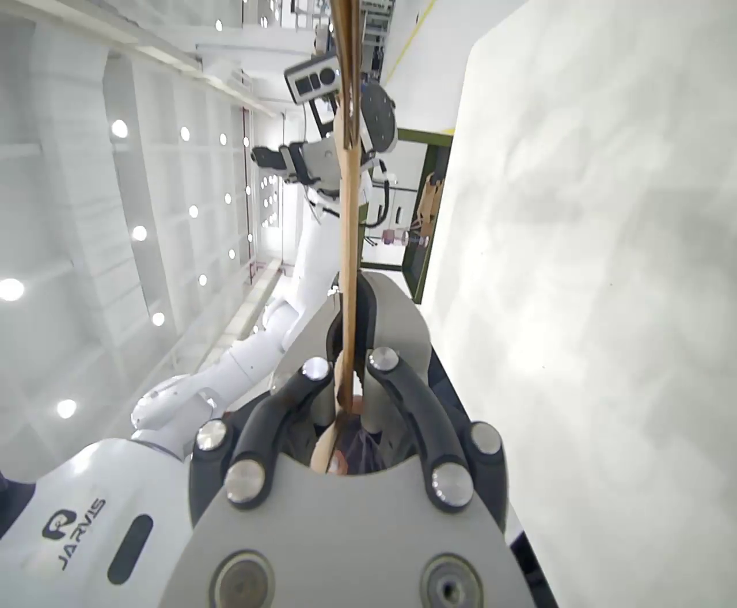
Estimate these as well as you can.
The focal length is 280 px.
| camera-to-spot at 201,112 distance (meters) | 5.56 |
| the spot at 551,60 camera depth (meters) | 0.29 |
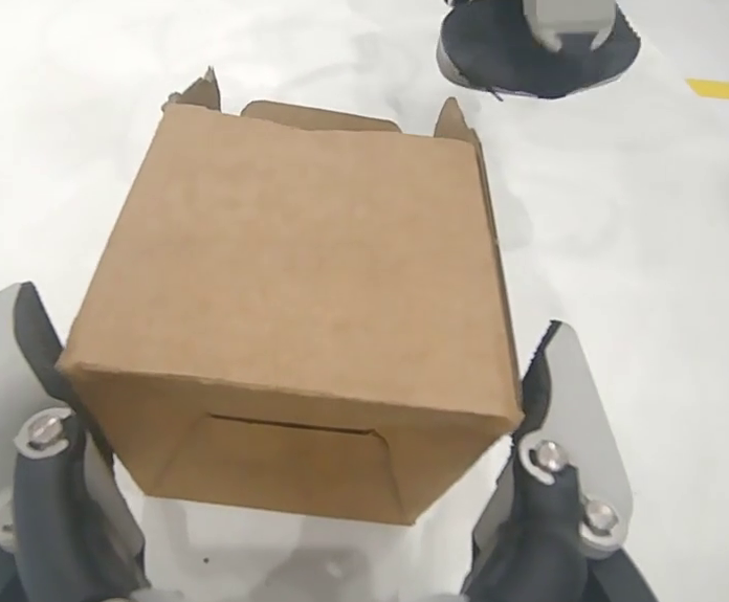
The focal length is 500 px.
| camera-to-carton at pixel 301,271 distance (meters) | 0.10 |
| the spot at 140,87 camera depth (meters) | 0.26 |
